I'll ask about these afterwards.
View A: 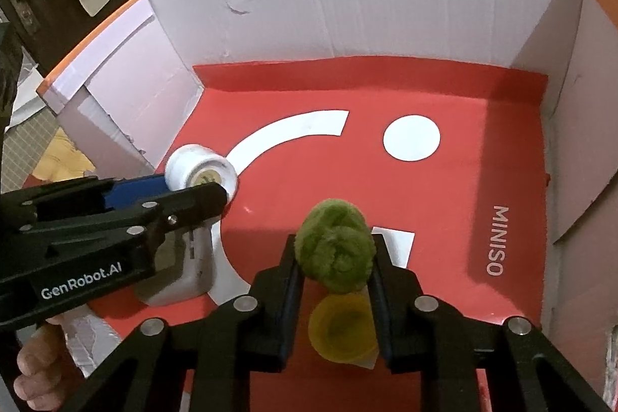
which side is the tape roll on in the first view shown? Left.
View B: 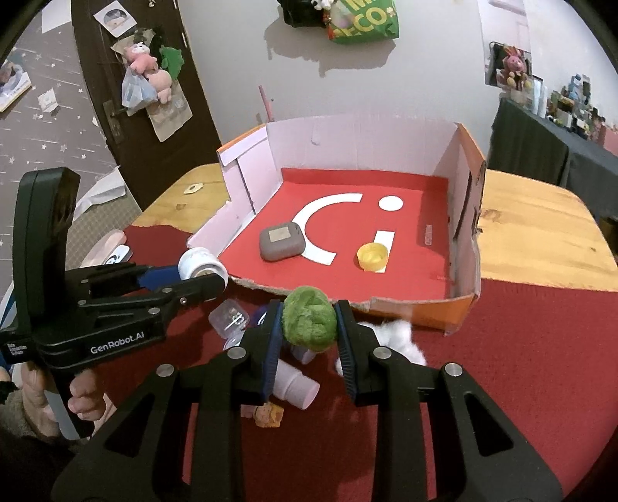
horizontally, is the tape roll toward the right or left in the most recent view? Left.
